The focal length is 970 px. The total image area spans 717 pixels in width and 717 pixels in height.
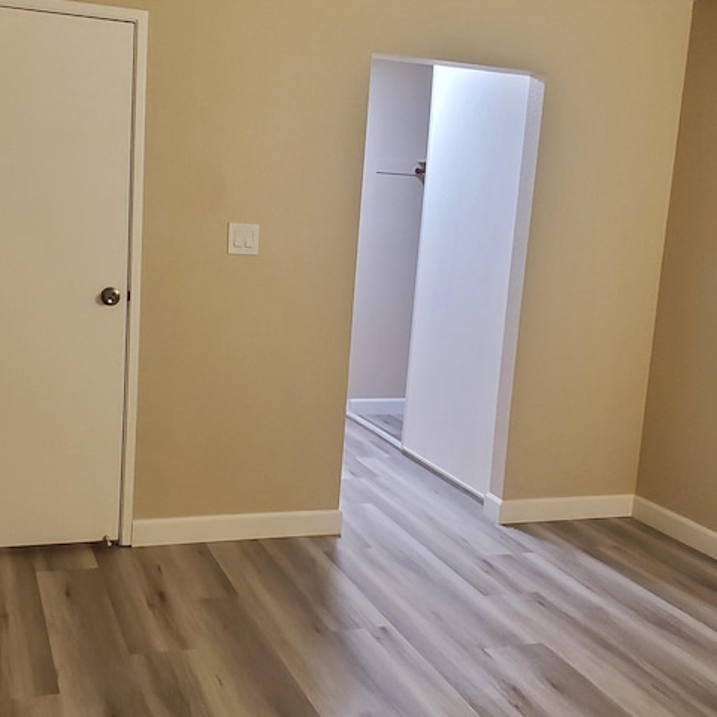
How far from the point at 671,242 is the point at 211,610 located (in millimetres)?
2563

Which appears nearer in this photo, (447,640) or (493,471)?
(447,640)

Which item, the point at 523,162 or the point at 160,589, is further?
the point at 523,162

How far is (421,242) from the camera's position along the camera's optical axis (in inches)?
207

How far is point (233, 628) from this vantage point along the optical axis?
3075 mm

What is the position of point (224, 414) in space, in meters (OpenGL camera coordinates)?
(-0.52, -0.22, -3.79)

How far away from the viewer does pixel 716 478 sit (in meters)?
4.05

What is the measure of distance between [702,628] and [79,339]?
2431mm

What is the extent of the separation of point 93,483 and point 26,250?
0.90 m

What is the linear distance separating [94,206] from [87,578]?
1.32 meters

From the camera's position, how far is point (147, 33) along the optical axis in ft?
11.3

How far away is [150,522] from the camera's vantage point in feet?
12.3

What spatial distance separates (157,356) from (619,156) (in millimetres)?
2148

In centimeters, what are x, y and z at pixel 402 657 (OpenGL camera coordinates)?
(13, -92, -296)

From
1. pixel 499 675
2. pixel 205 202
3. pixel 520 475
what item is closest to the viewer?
pixel 499 675

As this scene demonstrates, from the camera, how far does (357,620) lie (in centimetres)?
320

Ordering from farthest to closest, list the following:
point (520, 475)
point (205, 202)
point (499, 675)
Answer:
1. point (520, 475)
2. point (205, 202)
3. point (499, 675)

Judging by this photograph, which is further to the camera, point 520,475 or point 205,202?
point 520,475

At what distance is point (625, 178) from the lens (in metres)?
4.24

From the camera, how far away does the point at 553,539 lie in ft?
13.6

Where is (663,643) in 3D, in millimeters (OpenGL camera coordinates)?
(1007, -938, -3198)

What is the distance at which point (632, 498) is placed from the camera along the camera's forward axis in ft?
14.8

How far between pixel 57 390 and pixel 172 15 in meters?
1.41
